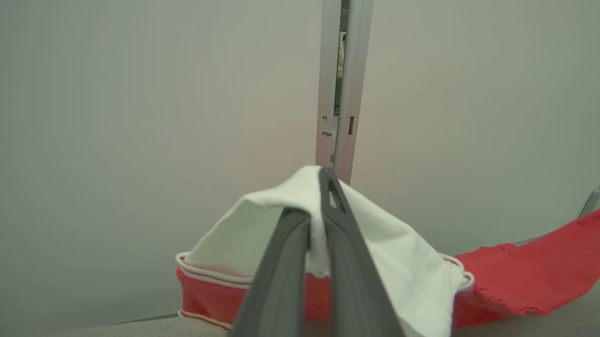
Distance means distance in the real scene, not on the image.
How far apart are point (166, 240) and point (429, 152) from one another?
22.35 inches

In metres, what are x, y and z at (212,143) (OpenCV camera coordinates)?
(-0.146, -0.043, 0.428)

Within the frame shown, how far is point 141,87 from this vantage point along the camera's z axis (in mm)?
370

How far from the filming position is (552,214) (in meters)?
0.741

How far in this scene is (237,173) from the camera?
0.459m

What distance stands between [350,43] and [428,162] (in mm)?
314

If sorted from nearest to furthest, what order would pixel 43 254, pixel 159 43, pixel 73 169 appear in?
1. pixel 159 43
2. pixel 73 169
3. pixel 43 254

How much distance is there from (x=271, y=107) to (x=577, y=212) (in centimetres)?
107.9

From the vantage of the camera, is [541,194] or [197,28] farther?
[541,194]

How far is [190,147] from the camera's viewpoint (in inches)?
16.66

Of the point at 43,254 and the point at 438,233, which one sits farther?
the point at 438,233

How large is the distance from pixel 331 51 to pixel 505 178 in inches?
22.68

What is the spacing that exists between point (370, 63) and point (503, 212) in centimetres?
60.8

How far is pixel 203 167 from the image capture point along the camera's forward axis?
1.450 ft

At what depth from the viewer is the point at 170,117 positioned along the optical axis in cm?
39.7

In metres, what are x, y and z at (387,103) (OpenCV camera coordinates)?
(0.168, -0.125, 0.468)

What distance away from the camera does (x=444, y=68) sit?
46.3 centimetres

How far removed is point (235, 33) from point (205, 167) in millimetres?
223

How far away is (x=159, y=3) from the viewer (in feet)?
1.088

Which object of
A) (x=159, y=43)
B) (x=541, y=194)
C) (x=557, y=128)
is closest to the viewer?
(x=159, y=43)

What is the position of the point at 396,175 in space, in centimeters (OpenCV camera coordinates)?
(21.4, 1.5, 54.3)

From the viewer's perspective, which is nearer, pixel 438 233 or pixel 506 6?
pixel 506 6

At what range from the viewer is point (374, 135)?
490 millimetres
